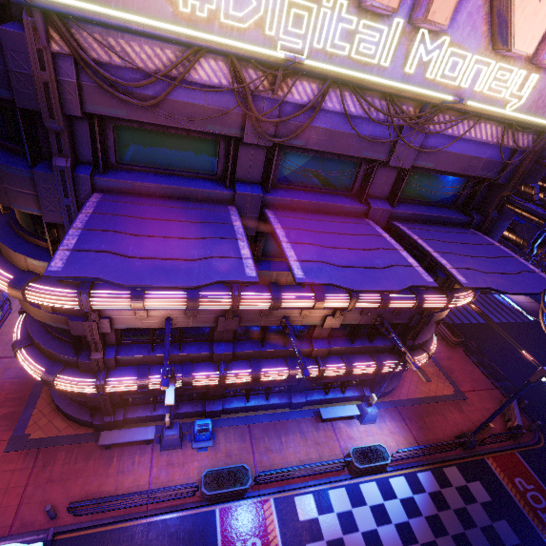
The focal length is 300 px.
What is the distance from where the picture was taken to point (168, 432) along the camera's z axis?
14909 mm

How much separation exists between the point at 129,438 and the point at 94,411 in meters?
2.38

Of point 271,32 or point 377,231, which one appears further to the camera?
point 377,231

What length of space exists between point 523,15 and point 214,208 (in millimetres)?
8813

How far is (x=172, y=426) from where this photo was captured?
1518 centimetres

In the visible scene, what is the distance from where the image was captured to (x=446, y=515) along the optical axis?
610 inches

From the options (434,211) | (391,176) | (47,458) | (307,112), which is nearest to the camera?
(307,112)

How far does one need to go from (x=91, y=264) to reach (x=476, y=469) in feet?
74.8

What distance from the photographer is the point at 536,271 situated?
10.3 meters

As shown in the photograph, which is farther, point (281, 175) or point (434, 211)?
point (434, 211)

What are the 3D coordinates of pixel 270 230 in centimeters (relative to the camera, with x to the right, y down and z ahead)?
(-10, -138, 988)

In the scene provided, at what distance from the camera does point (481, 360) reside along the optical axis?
85.4ft

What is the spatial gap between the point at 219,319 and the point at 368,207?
24.2ft

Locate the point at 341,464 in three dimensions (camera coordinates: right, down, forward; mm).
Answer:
(3684, 10313, 16352)

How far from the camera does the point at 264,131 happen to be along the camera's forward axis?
29.0ft

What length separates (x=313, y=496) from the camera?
49.2 ft

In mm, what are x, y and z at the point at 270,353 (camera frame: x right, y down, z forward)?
(-148, 3953, 14998)

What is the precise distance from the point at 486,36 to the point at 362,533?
63.2 feet

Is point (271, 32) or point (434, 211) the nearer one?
point (271, 32)

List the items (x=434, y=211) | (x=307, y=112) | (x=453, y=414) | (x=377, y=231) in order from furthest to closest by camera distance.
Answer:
(x=453, y=414) → (x=434, y=211) → (x=377, y=231) → (x=307, y=112)

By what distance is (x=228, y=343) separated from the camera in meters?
14.4

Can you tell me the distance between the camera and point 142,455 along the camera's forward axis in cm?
1479

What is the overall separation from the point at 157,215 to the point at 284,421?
14480mm
